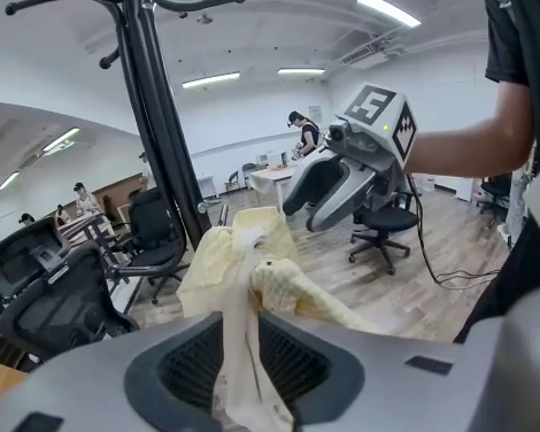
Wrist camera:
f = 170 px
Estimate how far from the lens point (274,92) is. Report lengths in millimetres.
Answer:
Approximately 4682 mm.
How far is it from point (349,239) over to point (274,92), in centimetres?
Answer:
Best guess: 480.7 cm.
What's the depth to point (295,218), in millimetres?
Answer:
Maybe 2855 mm.
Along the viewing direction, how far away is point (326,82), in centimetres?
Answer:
Estimated at 509.1 cm.
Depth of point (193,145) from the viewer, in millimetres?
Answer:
That's 4372 mm.
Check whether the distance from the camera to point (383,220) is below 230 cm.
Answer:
Yep.
